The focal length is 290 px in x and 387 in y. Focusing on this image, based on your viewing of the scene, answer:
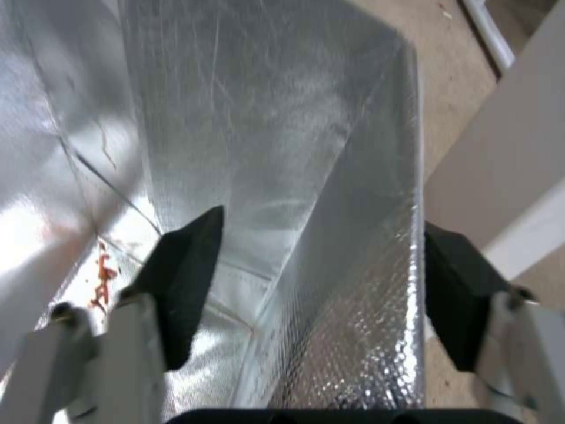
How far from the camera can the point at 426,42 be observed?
716 mm

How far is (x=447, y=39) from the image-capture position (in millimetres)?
761

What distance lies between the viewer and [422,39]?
71.2 cm

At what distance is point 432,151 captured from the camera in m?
0.512

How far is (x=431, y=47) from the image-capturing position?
2.337ft

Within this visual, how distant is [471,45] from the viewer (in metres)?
0.788

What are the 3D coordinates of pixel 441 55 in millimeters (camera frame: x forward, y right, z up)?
(702, 395, 292)

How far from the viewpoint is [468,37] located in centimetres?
80.9

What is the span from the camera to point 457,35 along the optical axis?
794 mm

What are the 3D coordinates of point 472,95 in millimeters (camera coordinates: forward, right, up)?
(650, 436, 202)

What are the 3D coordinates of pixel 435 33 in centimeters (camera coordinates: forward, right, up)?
(75.8, 40.9, 35.9)

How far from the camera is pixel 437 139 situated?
0.532m
